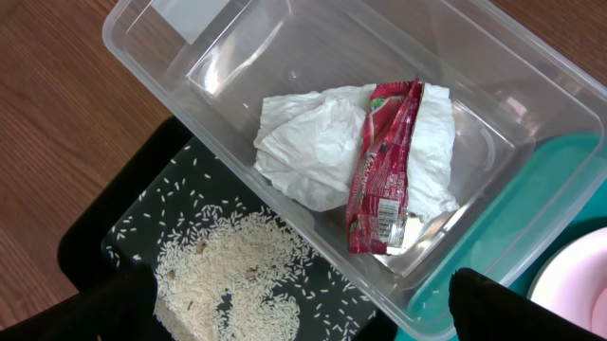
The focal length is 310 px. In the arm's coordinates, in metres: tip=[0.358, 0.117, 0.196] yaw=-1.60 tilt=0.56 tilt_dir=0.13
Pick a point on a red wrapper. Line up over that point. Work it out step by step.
Red wrapper: at (376, 211)
Spot straight below the gripper: (318, 240)
Gap right in the image ≈ 0.042 m
Gap up in the image ≈ 0.017 m
Image right, in the arm's axes = (cos(yaw), sin(yaw)) = (cos(-1.60), sin(-1.60)) = (-0.029, -1.000)
Image up, in the arm's axes = (-sin(yaw), cos(yaw)) = (1.000, -0.029)
Move = gap right × image right + gap up × image up = 0.042 × (-0.029, -1.000) + 0.017 × (1.000, -0.029) = (0.016, -0.042) m
Goal = tip + move = (0.358, 0.117) + (0.016, -0.042) = (0.374, 0.075) m
Distance to move = √(0.016² + (-0.042)²) = 0.045 m
Lined up before the move (within 0.02 m)? 0.045 ≥ 0.02, so no
